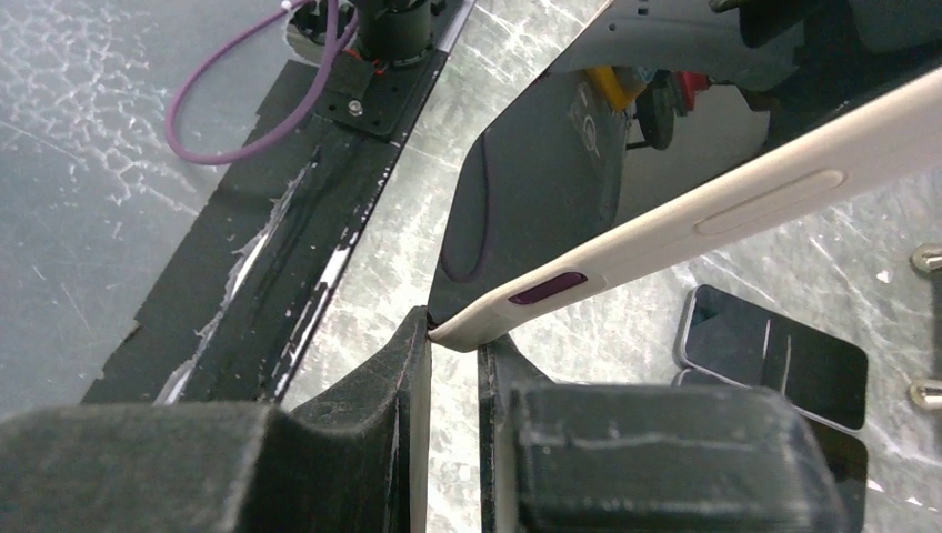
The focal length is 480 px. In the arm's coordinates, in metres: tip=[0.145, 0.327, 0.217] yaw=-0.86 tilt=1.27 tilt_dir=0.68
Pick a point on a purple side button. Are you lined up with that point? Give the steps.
Purple side button: at (567, 280)
Where the gripper would land if it went straight down: (461, 324)
Gap right in the picture ≈ 0.015 m
Gap up in the picture ≈ -0.010 m, after correcting for the viewing angle (in raw pixels, the point is above the landing spot)
Picture right, in the arm's axes = (cos(yaw), sin(yaw)) = (cos(-0.86), sin(-0.86)) = (0.652, -0.758)
Picture up, in the arm's axes = (-sin(yaw), cos(yaw)) = (0.758, 0.652)
Move = gap right · picture right + gap up · picture up = 0.015 · (0.652, -0.758) + (-0.010) · (0.758, 0.652) = (0.002, -0.018) m
Target = tip + move = (0.145, 0.327) + (0.002, -0.018) = (0.147, 0.309) m
Length of the move = √(0.002² + (-0.018)²) = 0.018 m
Lined up (within 0.02 m)? 0.018 < 0.02, so yes
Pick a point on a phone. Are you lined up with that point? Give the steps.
Phone: at (747, 344)
Where the gripper would land if it went straight down: (461, 324)
Gap right in the picture ≈ 0.237 m
Gap up in the picture ≈ 0.047 m, after correcting for the viewing angle (in raw pixels, the point is below the landing spot)
Picture right, in the arm's axes = (cos(yaw), sin(yaw)) = (cos(-0.86), sin(-0.86)) = (0.652, -0.758)
Picture up, in the arm's axes = (-sin(yaw), cos(yaw)) = (0.758, 0.652)
Move = gap right · picture right + gap up · picture up = 0.237 · (0.652, -0.758) + 0.047 · (0.758, 0.652) = (0.190, -0.149) m
Target = tip + move = (0.145, 0.327) + (0.190, -0.149) = (0.335, 0.178) m
Length of the move = √(0.190² + (-0.149)²) = 0.241 m
Lined up (within 0.02 m)? 0.241 ≥ 0.02, so no
